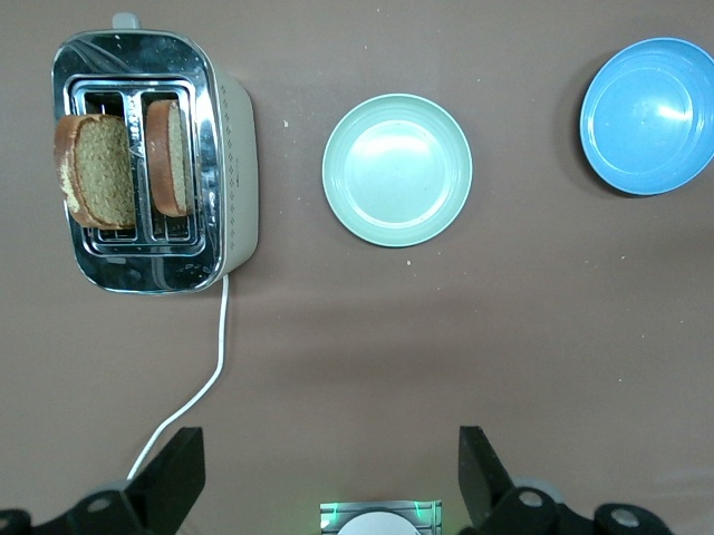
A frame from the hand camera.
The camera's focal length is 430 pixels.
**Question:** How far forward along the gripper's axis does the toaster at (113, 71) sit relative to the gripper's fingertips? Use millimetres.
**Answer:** 247mm.

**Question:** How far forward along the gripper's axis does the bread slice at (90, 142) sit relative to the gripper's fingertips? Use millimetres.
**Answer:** 230mm.

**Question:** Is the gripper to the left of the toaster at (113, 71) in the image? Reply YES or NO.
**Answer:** NO.

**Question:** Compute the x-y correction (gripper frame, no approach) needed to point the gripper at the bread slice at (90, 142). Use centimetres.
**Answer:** Left: 23.0cm, up: 15.8cm.

